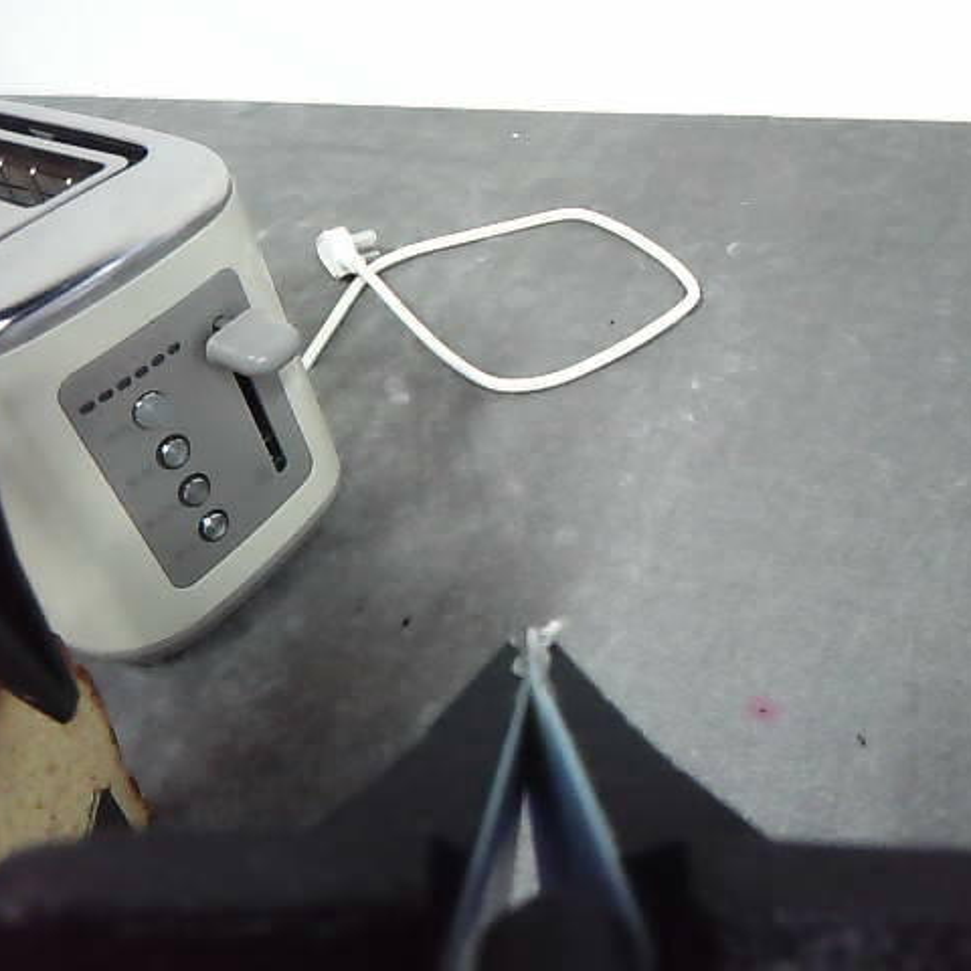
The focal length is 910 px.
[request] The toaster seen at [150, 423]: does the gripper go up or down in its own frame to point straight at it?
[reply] down
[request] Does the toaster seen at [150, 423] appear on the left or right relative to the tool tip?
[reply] left
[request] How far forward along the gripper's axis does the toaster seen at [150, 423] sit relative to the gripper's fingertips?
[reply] approximately 20.2 cm
